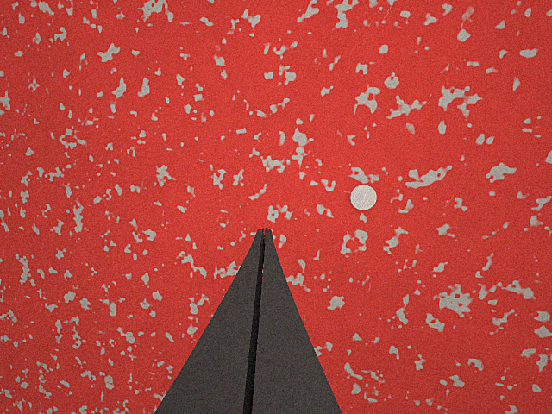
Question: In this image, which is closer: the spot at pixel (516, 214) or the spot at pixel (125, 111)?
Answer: spot at pixel (516, 214)

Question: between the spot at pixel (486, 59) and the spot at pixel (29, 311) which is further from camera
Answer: spot at pixel (29, 311)

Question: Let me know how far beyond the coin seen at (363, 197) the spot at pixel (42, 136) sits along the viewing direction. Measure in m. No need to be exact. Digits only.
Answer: 0.04

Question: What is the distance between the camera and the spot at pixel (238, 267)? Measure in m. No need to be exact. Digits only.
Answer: 0.20

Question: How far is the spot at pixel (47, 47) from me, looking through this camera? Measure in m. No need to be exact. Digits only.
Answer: 0.20

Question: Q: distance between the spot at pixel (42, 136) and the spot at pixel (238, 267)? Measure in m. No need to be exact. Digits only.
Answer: 0.21

